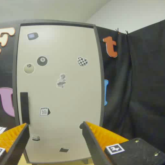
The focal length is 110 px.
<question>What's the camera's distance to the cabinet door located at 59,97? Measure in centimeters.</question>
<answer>41.6 cm</answer>
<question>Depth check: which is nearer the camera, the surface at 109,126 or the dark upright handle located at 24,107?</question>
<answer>The dark upright handle located at 24,107</answer>
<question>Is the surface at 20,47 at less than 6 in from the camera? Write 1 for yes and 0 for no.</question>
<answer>0</answer>
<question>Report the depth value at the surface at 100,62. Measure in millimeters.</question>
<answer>483 mm</answer>
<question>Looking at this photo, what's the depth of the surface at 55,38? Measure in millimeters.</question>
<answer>416 mm</answer>
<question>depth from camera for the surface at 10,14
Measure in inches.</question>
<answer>53.6 in</answer>
